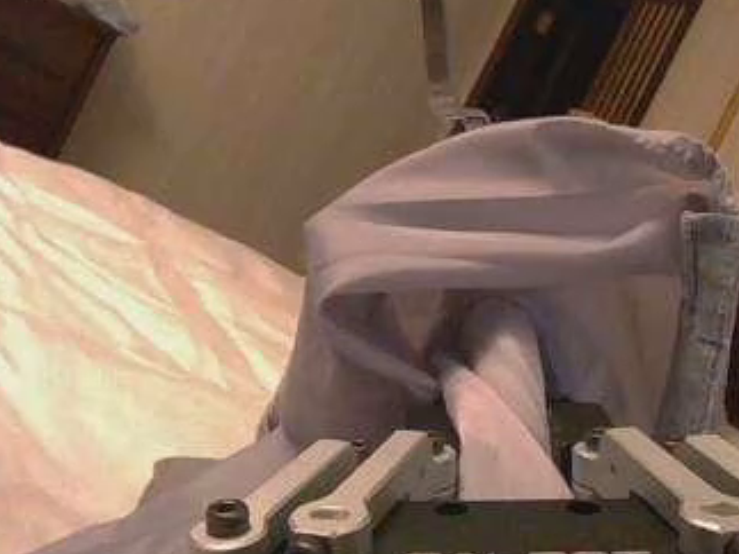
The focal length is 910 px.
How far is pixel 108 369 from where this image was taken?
0.81m

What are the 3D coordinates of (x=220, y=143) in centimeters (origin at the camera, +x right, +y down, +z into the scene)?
(-61.1, -56.1, 378.1)

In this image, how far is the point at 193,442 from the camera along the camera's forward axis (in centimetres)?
76.3

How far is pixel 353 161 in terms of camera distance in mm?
4045

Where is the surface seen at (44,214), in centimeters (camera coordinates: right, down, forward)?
(-45.9, -9.2, 131.8)

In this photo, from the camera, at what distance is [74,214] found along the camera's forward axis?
140.1 cm

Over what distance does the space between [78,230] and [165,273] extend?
0.471 feet

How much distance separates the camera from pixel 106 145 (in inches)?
141.99

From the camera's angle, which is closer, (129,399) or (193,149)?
(129,399)

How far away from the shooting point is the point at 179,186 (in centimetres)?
377.6

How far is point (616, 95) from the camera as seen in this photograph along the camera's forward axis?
3241 millimetres

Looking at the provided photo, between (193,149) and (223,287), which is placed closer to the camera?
(223,287)

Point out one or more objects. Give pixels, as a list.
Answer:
- cloth (504, 413)
- draped collar (538, 230)

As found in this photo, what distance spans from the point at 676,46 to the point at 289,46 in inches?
62.43

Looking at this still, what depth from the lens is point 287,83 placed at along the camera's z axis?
12.502 feet

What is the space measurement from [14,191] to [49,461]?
82.2 cm

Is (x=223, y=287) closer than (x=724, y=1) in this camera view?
Yes

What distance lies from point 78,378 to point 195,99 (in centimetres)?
306.4
